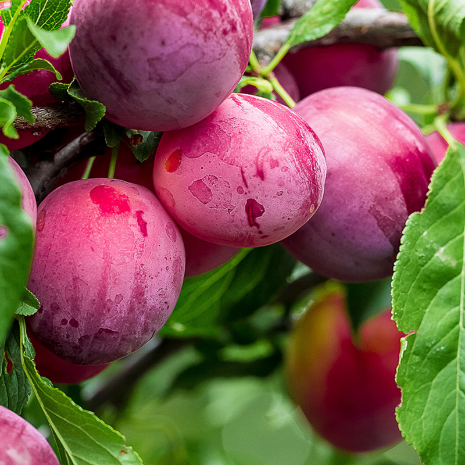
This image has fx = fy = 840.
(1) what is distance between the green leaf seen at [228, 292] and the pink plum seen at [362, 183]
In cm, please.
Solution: 8.0 cm
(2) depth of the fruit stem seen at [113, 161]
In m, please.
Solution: 0.194 m
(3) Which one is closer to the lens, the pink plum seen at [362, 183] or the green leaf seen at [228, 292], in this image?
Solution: The pink plum
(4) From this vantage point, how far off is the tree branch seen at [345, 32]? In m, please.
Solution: 0.258 m
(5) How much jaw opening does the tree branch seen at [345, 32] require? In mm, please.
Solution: 9 mm
